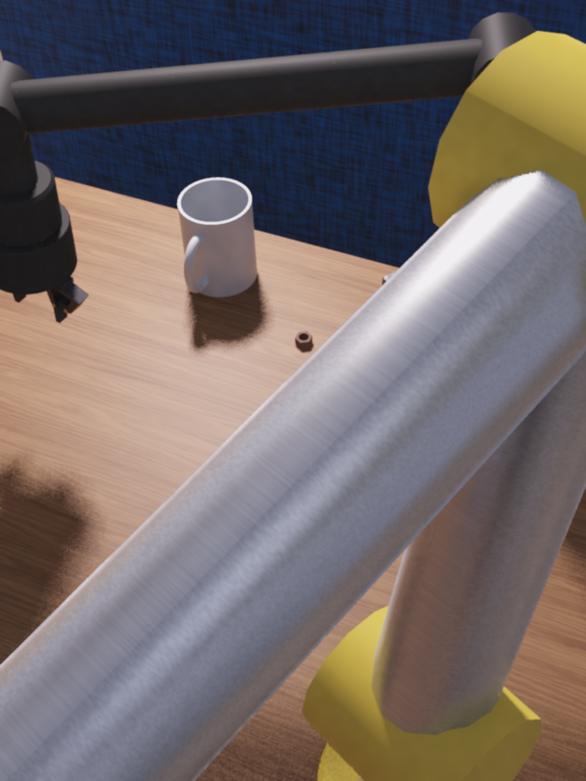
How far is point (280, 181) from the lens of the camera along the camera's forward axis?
173.0 cm

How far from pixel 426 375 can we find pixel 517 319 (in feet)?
0.150

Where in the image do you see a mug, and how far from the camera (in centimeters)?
(217, 244), 121.6 centimeters

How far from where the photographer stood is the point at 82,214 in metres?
1.376

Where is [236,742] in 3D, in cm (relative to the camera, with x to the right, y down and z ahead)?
(-4.5, 27.9, 91.9)

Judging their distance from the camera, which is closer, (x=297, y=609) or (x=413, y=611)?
(x=297, y=609)

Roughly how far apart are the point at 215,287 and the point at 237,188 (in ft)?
0.357

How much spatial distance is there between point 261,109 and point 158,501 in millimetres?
383

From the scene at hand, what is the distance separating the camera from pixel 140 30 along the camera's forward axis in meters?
1.642

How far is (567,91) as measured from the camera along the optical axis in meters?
0.502

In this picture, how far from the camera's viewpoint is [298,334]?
3.986 feet

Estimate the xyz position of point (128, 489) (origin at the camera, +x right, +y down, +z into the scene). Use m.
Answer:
(-0.155, 0.093, 1.095)

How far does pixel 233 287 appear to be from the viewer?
126.4cm

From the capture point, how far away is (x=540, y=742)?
2.985 feet

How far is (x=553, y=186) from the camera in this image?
491 mm

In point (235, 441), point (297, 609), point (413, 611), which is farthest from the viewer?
point (413, 611)

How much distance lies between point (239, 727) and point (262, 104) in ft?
1.874
